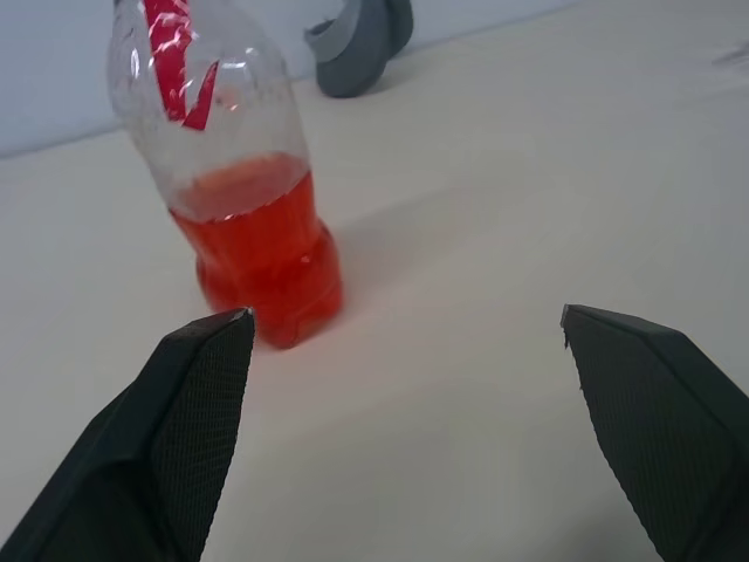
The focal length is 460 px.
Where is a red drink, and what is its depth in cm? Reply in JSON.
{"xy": [266, 256], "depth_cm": 18.4}
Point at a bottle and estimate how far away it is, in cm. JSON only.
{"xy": [201, 94], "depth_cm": 14.4}
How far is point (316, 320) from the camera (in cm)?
21.3
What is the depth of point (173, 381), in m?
0.066
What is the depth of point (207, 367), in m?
0.074
